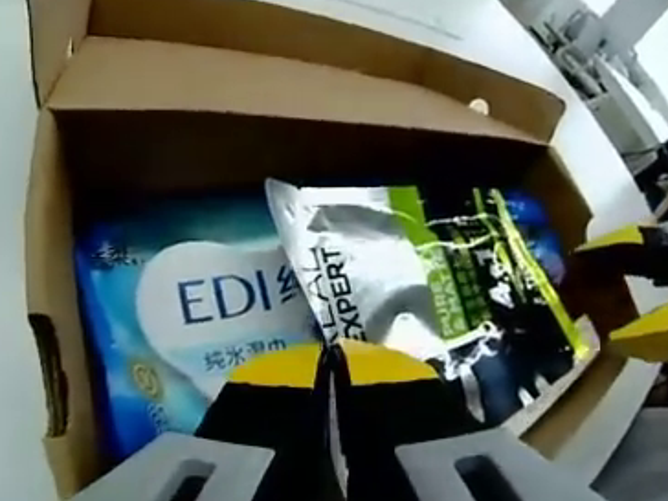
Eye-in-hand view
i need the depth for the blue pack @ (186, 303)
Approximately 14.4 cm.
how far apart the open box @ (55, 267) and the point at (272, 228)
Approximately 9.7 cm.
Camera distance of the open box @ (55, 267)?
Approximately 8.6 cm.
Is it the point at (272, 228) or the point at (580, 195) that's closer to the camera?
The point at (272, 228).
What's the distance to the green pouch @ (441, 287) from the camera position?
Approximately 16.0 cm.
